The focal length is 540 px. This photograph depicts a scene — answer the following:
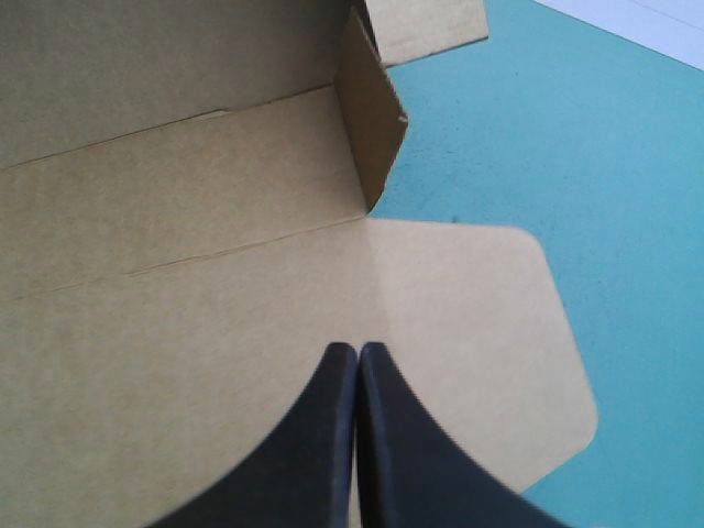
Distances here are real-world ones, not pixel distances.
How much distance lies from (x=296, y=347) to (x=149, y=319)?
4.07 inches

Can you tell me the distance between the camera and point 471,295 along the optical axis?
435 mm

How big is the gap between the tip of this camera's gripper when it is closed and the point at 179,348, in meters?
0.279

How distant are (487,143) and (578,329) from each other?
0.193 meters

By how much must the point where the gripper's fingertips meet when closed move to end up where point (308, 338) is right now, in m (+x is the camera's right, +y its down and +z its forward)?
(-0.032, 0.040, 0.269)

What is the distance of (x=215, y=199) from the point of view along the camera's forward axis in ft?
1.410

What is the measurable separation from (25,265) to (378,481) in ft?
1.261

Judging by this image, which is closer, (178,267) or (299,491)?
(299,491)

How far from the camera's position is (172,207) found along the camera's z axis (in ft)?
1.384

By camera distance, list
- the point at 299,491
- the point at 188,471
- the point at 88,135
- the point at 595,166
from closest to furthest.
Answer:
the point at 299,491, the point at 188,471, the point at 88,135, the point at 595,166

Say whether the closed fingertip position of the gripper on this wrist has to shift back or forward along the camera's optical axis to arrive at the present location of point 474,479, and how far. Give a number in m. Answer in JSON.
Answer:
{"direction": "back", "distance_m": 0.052}

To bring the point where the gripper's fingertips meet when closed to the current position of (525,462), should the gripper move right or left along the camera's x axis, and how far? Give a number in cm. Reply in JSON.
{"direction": "right", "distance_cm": 11.8}

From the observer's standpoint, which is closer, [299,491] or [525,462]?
[299,491]

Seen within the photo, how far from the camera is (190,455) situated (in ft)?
1.113

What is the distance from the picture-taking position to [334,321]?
40.1 cm

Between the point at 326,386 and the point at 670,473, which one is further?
the point at 670,473

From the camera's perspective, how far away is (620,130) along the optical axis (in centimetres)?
57.0

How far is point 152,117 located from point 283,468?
407 millimetres

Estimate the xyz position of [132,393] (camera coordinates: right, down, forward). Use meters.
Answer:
(-0.140, 0.099, 0.351)

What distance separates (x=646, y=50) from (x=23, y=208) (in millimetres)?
671

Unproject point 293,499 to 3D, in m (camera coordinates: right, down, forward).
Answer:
(-0.007, 0.031, 0.064)

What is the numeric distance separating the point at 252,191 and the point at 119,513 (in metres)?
0.238

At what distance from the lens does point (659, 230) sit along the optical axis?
50.8 centimetres

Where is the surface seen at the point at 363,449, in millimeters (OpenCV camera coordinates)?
(2, 37, 97)

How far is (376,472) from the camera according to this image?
0.245 feet

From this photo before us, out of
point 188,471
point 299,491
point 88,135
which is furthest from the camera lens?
point 88,135

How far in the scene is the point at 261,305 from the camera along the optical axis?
0.398 m
